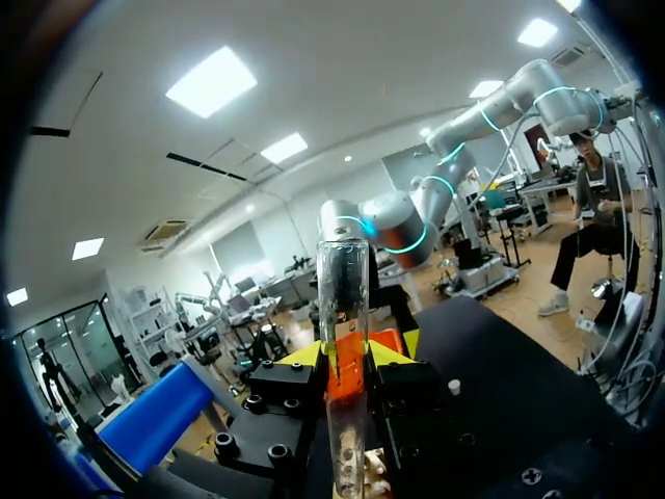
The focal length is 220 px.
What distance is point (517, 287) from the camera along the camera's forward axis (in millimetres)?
1680

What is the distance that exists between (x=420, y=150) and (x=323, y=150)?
2.76m

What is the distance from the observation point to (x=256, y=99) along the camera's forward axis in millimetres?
1562

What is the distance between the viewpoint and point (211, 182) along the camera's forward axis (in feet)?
8.77

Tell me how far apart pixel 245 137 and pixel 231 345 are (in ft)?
10.12

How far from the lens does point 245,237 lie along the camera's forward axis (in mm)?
5561

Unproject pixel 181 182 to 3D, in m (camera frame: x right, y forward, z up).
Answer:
(-2.105, 2.168, 1.013)

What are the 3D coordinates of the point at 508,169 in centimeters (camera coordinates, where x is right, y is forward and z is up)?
(424.3, 413.9, 232.2)

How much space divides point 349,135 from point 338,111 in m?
0.94

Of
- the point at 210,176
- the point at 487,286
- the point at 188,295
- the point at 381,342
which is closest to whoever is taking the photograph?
the point at 381,342

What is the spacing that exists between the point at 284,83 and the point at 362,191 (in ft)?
12.23

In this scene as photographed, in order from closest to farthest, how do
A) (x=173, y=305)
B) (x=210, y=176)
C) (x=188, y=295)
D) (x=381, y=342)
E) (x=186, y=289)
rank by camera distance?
(x=381, y=342)
(x=188, y=295)
(x=210, y=176)
(x=173, y=305)
(x=186, y=289)

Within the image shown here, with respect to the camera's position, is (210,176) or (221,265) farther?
(221,265)

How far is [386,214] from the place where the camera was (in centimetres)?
40.3

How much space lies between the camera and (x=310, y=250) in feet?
17.80

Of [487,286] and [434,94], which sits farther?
[434,94]

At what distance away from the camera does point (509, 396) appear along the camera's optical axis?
0.764ft

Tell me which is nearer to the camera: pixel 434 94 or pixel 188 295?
pixel 188 295

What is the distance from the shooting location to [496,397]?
250mm

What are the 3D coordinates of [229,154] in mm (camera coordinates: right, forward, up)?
(-1430, 2268, 1328)

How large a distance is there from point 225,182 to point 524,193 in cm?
462.6

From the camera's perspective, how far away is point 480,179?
4661 millimetres

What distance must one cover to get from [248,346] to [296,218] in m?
3.61
